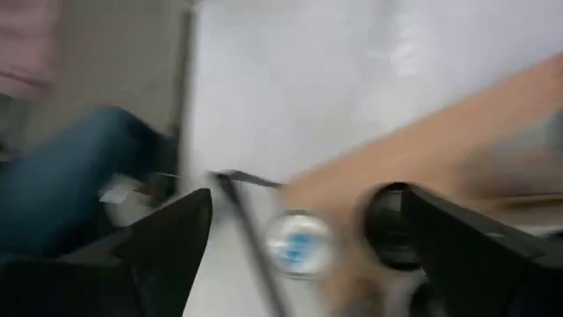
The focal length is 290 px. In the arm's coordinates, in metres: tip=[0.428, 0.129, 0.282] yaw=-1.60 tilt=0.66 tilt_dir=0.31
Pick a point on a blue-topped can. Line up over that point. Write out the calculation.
Blue-topped can: pixel (299, 242)
Spot straight below the gripper: (338, 224)
Gap right in the image ≈ -0.023 m
Gap up in the image ≈ -0.017 m
Image right, in the arm's axes = (cos(yaw), sin(yaw)) = (cos(-1.60), sin(-1.60)) = (-0.029, -1.000)
Image up, in the arm's axes = (-sin(yaw), cos(yaw)) = (1.000, -0.029)
Move = gap right · image right + gap up · image up = -0.023 · (-0.029, -1.000) + (-0.017) · (1.000, -0.029) = (-0.016, 0.023) m
Target = tip + move = (0.428, 0.129) + (-0.016, 0.023) = (0.412, 0.152) m
Distance to move = √((-0.016)² + 0.023²) = 0.028 m
Lined up already (within 0.02 m)? 0.028 ≥ 0.02, so no
